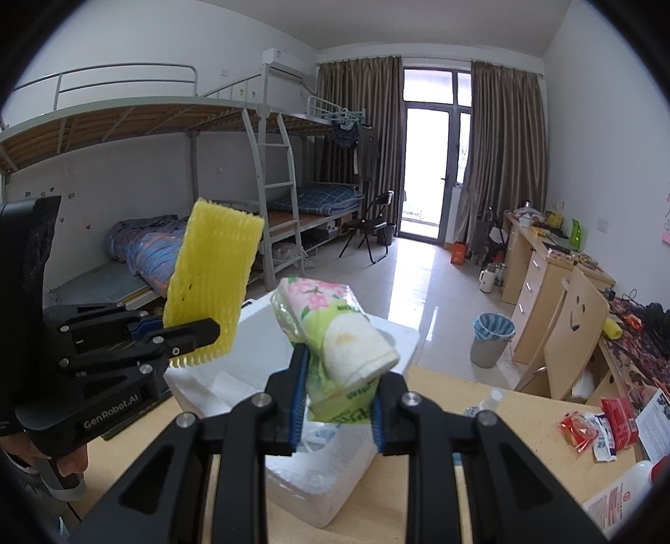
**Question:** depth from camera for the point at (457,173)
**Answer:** About 9.7 feet from the camera.

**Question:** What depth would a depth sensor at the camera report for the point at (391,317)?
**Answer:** Maybe 6.1 feet.

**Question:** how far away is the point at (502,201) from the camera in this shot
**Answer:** The point at (502,201) sits about 8.6 feet away.

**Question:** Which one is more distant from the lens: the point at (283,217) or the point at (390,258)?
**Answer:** The point at (390,258) is the farther one.

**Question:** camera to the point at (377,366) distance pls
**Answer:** The point at (377,366) sits about 0.3 feet away.

